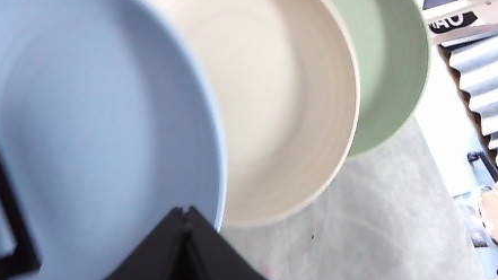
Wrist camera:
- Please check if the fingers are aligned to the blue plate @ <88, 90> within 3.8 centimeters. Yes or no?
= no
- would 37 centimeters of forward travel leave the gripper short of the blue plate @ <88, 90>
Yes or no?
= no
